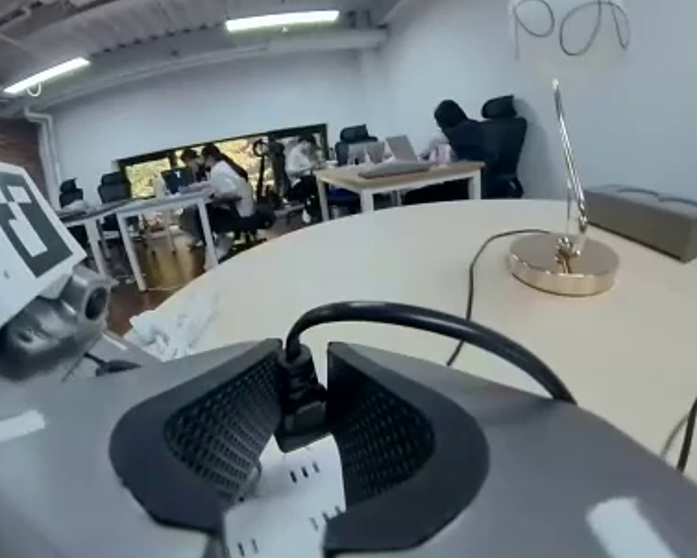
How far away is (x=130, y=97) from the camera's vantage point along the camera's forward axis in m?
2.435

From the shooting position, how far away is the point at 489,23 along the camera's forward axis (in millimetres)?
1402

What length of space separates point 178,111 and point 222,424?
3.996 m

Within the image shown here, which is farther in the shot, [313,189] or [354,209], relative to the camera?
[313,189]

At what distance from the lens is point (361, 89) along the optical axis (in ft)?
10.392

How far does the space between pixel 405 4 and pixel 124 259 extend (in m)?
4.266

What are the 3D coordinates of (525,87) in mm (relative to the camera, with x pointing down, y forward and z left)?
(-1184, 1437, -1239)

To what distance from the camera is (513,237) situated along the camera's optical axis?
1.512 ft

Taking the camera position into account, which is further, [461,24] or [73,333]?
[461,24]

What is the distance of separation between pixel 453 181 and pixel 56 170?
491.0 cm

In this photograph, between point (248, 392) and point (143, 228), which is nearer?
point (248, 392)

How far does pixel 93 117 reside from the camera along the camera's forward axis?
238.8 centimetres

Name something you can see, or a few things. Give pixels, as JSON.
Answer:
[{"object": "grey box", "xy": [651, 220]}, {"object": "lamp", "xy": [568, 26]}]

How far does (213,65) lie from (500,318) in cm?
396.3

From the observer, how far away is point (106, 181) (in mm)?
2664

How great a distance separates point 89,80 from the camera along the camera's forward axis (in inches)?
78.83

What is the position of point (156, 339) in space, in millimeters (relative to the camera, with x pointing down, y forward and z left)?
(75, 268, 205)

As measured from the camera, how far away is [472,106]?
1916 mm
